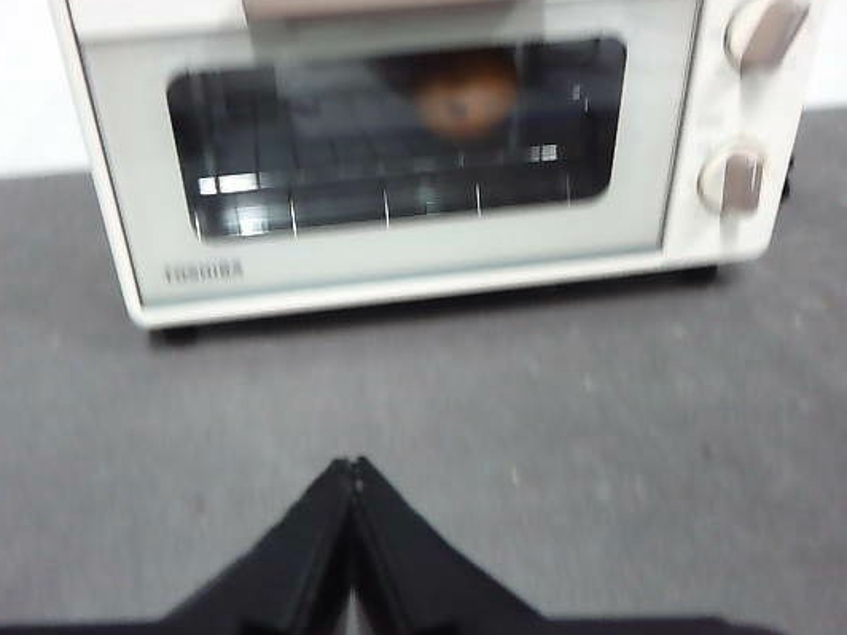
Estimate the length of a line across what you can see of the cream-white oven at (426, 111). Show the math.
True span ≈ 35.0 cm
Edges: (89, 150), (805, 68)
Span in the image = √((805 − 89)² + (150 − 68)²) = 721 px
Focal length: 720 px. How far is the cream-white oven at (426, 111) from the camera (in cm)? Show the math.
Distance = focal length × true span / span in the image = 720 × 35.0 / 721 = 35.0 cm
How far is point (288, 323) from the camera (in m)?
0.437
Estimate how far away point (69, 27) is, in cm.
31.3
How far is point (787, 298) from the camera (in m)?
0.425
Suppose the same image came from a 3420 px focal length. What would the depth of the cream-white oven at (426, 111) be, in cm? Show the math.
Distance = focal length × true span / span in the image = 3420 × 35.0 / 721 = 166.0 cm
